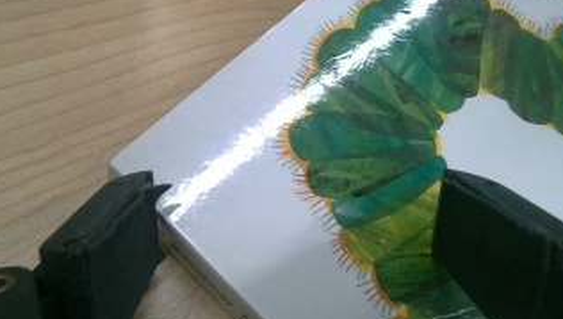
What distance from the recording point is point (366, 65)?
11.8 cm

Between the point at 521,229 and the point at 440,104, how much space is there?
2.19 inches

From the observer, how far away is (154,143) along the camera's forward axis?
9.3cm

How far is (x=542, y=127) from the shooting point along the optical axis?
125mm

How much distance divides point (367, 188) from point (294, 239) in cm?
2.4

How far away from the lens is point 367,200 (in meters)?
0.10

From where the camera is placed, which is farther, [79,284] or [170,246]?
[170,246]

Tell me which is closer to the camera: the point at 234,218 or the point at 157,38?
the point at 234,218

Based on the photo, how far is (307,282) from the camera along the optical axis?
88 mm

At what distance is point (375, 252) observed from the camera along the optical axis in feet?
0.31

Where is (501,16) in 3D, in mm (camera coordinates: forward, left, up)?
(145, -79, 51)

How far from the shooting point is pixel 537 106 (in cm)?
12.9

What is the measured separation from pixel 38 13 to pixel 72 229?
0.12 metres

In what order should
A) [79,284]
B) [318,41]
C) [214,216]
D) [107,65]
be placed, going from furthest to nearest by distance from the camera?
[107,65] → [318,41] → [214,216] → [79,284]

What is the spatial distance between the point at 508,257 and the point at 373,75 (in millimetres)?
62

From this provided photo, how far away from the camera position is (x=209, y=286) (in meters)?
0.10

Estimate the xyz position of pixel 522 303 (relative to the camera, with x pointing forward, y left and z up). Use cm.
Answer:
(7.1, -4.3, -2.6)

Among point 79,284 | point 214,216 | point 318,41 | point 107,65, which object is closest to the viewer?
point 79,284

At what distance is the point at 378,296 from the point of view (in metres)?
0.09

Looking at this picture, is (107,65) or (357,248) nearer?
(357,248)

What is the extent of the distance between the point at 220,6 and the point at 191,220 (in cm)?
12.7

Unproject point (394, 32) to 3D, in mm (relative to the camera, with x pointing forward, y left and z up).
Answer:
(127, -36, 40)

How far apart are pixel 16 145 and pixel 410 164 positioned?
4.53 inches
